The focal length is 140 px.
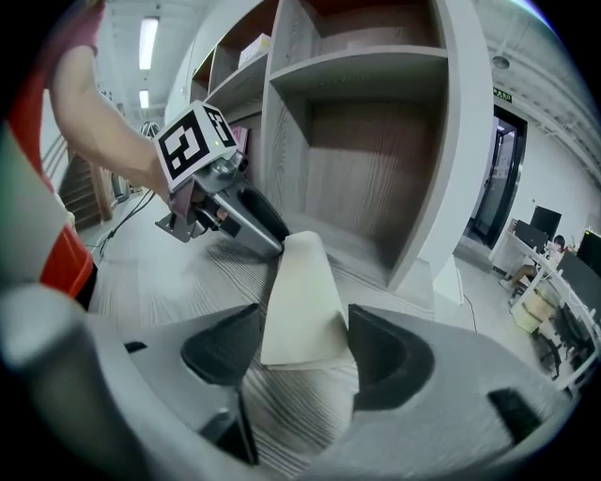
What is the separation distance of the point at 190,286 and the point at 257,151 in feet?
1.423

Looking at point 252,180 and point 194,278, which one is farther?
point 252,180

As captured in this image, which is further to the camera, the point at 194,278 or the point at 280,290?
the point at 194,278

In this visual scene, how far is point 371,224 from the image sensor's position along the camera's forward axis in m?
0.281

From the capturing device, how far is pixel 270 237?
0.530 ft

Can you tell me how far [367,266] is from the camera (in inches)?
8.13

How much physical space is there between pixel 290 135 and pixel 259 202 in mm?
162

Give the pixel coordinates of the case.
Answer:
(302, 301)

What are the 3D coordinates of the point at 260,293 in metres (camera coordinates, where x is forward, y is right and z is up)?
(0.153, -0.048, -0.065)

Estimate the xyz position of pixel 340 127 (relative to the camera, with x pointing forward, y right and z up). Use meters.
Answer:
(0.246, 0.079, 0.229)

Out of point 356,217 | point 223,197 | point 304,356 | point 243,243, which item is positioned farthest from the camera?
point 356,217

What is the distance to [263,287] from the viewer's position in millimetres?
161

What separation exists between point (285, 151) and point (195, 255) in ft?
0.821

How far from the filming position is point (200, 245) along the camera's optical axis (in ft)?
0.724

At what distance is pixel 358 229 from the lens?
0.304m

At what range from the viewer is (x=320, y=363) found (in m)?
0.073

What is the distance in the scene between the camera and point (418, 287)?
16.8cm

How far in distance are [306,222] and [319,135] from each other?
20.4cm
